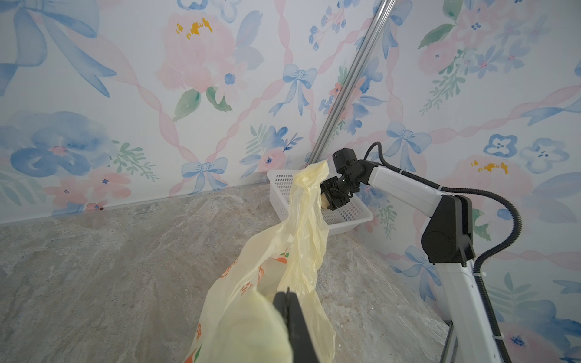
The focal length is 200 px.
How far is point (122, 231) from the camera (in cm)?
46.6
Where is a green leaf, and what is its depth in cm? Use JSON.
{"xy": [188, 103], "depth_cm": 50.4}
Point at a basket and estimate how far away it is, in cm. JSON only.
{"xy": [354, 210], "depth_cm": 78.6}
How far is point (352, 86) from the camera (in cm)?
80.1
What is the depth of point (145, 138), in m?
0.49
